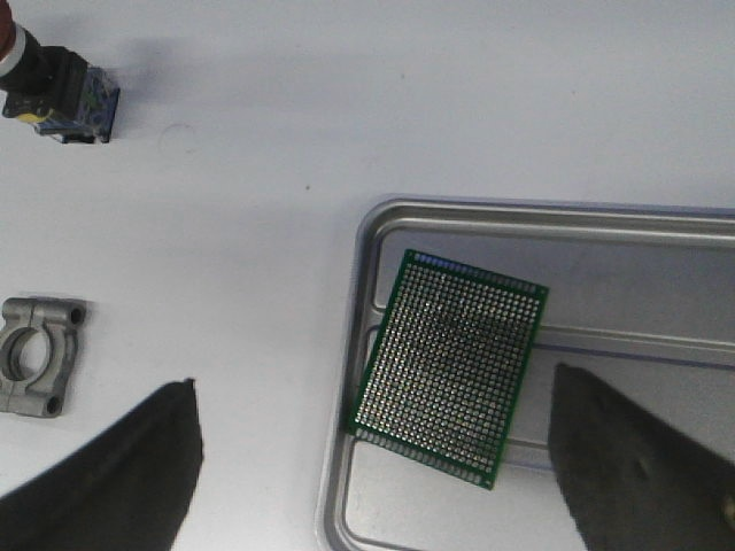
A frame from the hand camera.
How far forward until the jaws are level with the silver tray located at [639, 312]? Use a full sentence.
To be level with the silver tray located at [639, 312], the gripper must still advance 0.09 meters.

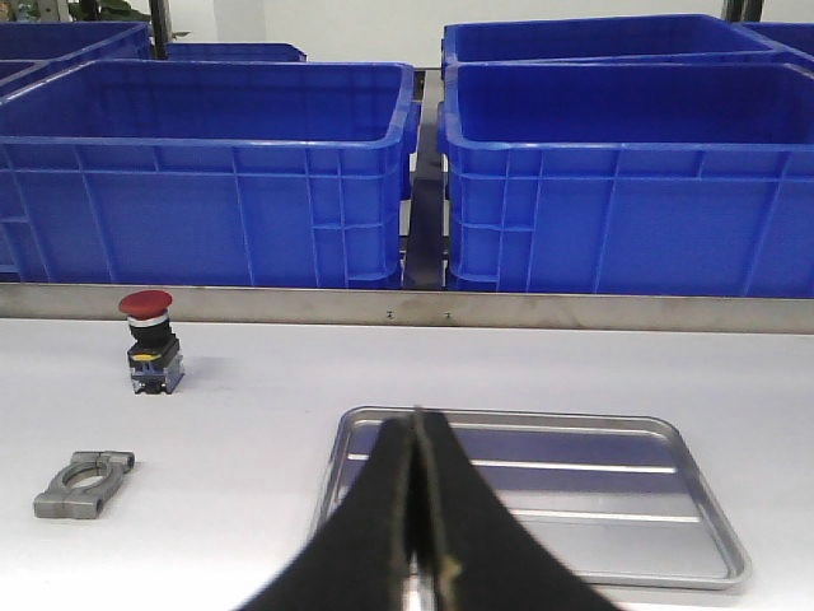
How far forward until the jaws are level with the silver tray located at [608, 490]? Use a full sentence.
To be level with the silver tray located at [608, 490], the gripper must still advance 0.21 meters.

